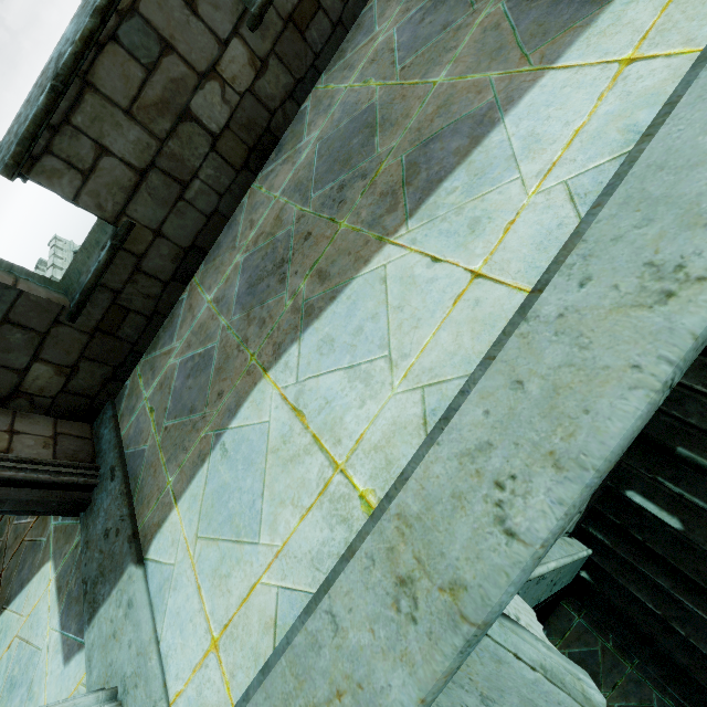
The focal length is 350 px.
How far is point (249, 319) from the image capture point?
113 inches

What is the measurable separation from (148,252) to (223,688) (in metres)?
3.56

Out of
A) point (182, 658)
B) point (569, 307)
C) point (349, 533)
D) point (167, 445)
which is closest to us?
point (569, 307)

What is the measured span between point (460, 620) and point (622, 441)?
780 mm

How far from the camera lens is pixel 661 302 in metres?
1.14

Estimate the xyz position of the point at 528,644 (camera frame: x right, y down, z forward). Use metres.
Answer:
(0.66, 1.09, 1.33)

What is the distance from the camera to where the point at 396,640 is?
126 cm

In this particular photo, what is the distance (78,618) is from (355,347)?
3.16m

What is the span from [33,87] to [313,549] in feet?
14.1

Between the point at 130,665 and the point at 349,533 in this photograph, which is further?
the point at 130,665

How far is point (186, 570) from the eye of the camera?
2.22 m

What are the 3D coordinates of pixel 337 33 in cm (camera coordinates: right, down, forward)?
(-17, -333, 368)

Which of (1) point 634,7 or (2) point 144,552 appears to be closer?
(1) point 634,7

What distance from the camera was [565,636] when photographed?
498cm

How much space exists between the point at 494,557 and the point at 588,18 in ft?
8.65

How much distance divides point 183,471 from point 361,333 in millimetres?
1763

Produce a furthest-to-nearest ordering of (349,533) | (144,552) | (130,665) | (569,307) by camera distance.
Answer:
(144,552) > (130,665) > (349,533) > (569,307)

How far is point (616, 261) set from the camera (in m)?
1.27

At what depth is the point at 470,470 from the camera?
4.32ft

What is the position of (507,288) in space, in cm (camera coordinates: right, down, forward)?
(69, -29, 158)

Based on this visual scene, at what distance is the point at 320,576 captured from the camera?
1.63 m

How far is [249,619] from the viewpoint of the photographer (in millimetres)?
1794

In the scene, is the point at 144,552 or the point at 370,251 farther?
the point at 144,552
